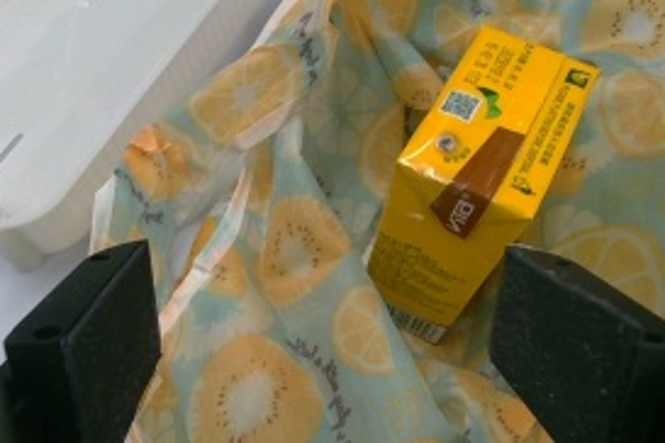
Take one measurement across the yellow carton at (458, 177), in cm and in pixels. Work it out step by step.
Real span ≈ 3.8 cm
Edges: (405, 151), (531, 214)
Span in pixels = sqrt((531 - 405)^2 + (214 - 151)^2) = 141 px
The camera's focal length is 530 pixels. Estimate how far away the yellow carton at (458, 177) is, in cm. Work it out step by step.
Depth = focal length * real span / span in pixels = 530 * 3.8 / 141 = 14.3 cm
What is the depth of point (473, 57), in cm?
16.1
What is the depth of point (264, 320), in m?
0.185
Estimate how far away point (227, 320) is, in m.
0.182
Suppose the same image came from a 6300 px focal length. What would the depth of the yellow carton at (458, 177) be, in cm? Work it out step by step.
Depth = focal length * real span / span in pixels = 6300 * 3.8 / 141 = 169.8 cm
